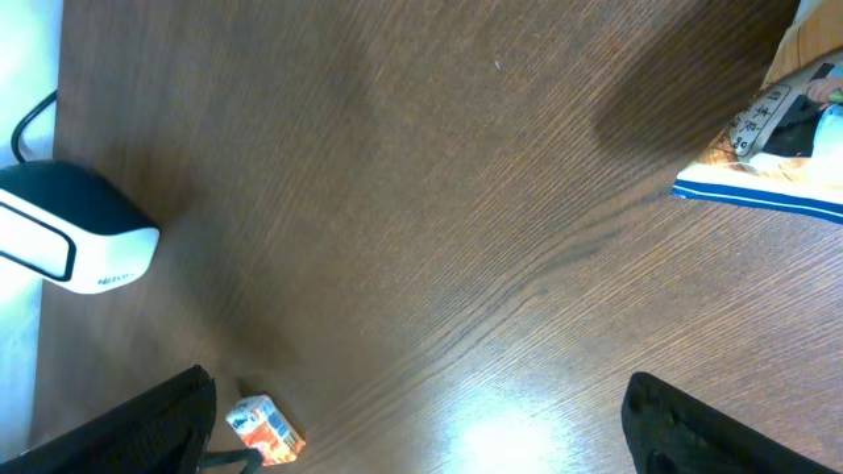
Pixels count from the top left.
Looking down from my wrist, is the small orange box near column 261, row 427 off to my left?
yes
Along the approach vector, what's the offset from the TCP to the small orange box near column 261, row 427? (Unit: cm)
23.9 cm
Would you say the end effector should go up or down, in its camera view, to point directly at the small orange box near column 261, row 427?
down
